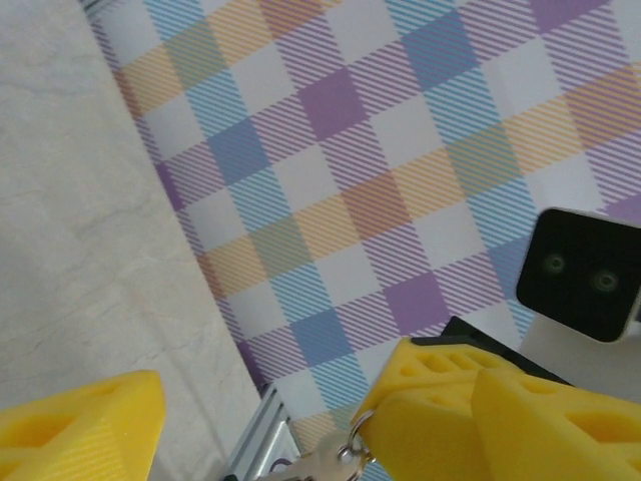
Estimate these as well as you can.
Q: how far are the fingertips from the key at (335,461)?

2.0 centimetres

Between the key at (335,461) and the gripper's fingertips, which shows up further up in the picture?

the gripper's fingertips

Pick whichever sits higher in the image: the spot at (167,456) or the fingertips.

the fingertips

